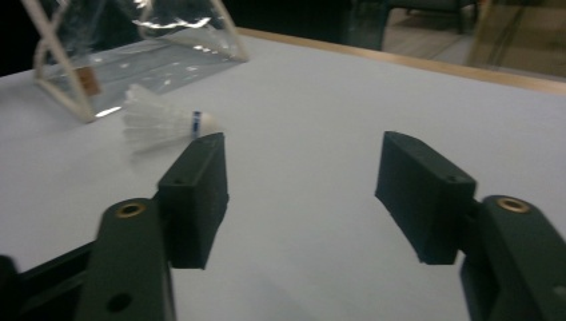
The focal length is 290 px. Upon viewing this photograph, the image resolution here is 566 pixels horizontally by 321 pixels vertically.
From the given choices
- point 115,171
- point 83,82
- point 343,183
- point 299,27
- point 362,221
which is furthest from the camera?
point 299,27

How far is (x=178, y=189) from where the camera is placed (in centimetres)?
7.2

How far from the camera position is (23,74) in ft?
1.565

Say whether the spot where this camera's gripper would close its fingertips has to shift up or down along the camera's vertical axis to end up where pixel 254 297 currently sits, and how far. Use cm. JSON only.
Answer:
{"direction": "down", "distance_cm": 7.0}

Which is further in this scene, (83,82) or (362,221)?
(83,82)

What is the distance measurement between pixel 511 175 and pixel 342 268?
163 mm

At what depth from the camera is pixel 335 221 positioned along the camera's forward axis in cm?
20.2

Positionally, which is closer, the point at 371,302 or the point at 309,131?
the point at 371,302

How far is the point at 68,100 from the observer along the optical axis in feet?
1.202

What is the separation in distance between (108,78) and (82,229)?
32.2 cm

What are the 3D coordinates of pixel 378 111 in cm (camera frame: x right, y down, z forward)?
(10.5, -5.3, 31.9)

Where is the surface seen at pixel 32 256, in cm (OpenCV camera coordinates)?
(-16.8, 6.4, 19.4)

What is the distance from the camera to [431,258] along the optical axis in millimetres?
83

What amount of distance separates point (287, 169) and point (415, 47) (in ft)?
8.916

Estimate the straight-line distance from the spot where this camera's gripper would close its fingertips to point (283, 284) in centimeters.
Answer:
8.6

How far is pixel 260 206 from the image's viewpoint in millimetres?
218

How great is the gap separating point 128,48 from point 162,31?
68mm

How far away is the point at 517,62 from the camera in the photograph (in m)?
1.193

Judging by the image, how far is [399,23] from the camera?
3.138 meters

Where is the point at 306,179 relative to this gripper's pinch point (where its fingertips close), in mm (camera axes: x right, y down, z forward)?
(11, 10, 126)

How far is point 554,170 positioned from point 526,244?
0.778 ft

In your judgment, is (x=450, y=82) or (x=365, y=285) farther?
(x=450, y=82)

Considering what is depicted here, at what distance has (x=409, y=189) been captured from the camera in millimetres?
89

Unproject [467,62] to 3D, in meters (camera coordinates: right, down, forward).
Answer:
(0.870, -0.459, 1.352)

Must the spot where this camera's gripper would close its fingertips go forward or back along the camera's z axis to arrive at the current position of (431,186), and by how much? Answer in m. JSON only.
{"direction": "back", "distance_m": 0.034}

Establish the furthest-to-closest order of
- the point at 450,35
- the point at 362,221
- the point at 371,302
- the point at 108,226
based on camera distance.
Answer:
the point at 450,35
the point at 362,221
the point at 371,302
the point at 108,226

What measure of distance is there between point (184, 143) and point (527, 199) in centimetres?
29.0
